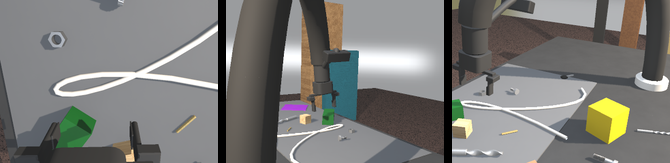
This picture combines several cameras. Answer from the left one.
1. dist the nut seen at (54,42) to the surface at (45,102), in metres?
~0.078 m
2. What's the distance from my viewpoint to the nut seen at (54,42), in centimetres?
Estimated at 20.3 cm.
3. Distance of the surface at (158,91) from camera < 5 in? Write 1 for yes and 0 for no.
0
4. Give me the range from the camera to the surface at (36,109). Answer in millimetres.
Maybe 242 mm.
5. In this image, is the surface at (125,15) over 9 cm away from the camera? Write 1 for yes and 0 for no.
1
